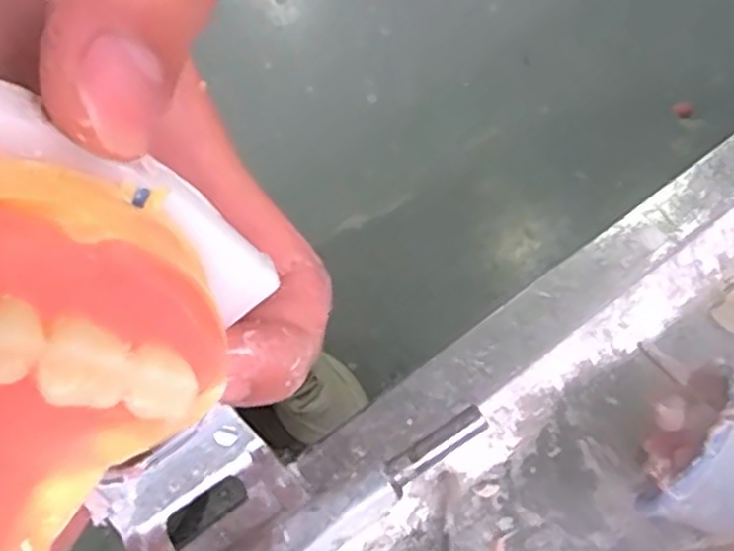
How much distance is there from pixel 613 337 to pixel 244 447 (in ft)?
0.414

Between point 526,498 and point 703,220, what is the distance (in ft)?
0.344

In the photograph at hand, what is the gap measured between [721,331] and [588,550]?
77 mm

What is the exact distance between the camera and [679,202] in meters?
0.231

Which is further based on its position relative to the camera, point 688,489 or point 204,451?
point 688,489

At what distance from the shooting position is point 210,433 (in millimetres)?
135

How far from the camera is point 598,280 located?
22.1 centimetres

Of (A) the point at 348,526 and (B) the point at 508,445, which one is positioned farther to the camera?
(B) the point at 508,445

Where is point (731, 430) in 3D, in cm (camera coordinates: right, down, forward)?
(8.2, 3.5, 16.1)

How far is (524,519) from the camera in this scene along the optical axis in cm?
20.0

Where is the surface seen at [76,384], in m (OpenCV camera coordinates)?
(-0.030, 0.011, 0.077)

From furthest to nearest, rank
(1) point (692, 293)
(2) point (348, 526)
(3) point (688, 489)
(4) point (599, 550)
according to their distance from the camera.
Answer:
(1) point (692, 293) > (4) point (599, 550) > (3) point (688, 489) > (2) point (348, 526)

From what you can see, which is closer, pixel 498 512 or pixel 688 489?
pixel 688 489

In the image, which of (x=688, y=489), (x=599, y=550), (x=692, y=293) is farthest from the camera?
(x=692, y=293)

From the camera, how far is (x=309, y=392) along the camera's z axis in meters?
0.957

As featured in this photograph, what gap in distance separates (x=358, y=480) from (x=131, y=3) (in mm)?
83

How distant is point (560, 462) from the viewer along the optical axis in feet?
0.674

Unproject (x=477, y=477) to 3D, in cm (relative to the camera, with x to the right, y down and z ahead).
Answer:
(3.1, 5.7, 20.5)

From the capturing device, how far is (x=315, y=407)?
95.5 centimetres

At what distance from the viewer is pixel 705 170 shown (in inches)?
9.29

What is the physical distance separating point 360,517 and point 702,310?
0.469ft

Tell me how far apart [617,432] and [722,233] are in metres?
0.074

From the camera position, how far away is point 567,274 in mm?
225
